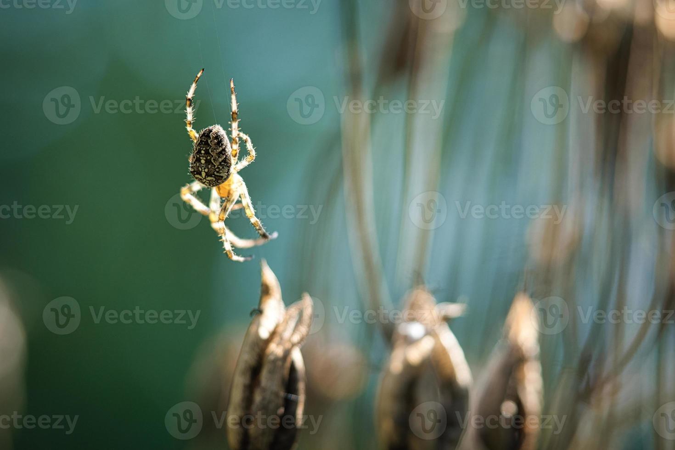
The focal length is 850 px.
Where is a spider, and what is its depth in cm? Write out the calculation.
Pixel: (221, 177)
Endpoints: (199, 71), (241, 260)
Size in pixels = sqrt((241 - 199)^2 + (260 - 71)^2) = 194 px
Physical size ≈ 2.8 cm
Distance = focal length * physical size / size in pixels = 850 * 2.8 / 194 = 12.3 cm
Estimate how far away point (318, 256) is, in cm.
12.1
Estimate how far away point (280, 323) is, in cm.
9.2
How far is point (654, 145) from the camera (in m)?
0.110
